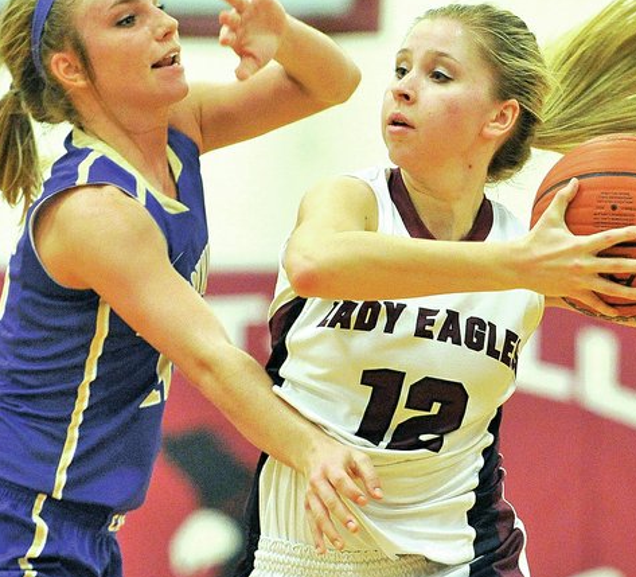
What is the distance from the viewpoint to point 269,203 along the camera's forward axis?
1555cm

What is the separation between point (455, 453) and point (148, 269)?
755 millimetres

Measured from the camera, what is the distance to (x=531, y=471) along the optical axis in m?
13.9

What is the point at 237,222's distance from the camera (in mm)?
15584

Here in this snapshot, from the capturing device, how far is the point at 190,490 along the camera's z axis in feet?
45.7

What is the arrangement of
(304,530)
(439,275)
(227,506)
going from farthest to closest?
1. (227,506)
2. (304,530)
3. (439,275)

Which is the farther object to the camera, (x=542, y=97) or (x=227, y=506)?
(x=227, y=506)

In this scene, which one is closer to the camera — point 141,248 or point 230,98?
point 141,248

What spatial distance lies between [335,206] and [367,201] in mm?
261

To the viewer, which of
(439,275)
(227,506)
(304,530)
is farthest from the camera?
(227,506)

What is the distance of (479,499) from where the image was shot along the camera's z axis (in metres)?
5.86

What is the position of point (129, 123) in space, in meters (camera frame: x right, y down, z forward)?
(-0.35, -0.31, 5.96)

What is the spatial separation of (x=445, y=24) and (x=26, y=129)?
1016 mm

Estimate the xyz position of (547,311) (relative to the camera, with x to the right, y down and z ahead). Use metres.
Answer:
(1.03, 0.10, 14.11)

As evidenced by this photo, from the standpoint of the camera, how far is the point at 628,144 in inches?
208

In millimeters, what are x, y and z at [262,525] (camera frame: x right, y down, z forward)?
(-104, 448, 5970)

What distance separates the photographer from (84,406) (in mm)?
5637

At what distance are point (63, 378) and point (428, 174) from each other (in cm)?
79

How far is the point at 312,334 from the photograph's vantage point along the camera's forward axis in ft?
18.9

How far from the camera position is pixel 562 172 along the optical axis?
17.3 ft

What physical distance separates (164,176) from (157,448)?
0.52m

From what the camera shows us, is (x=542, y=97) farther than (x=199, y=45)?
No

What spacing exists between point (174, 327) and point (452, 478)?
73 centimetres
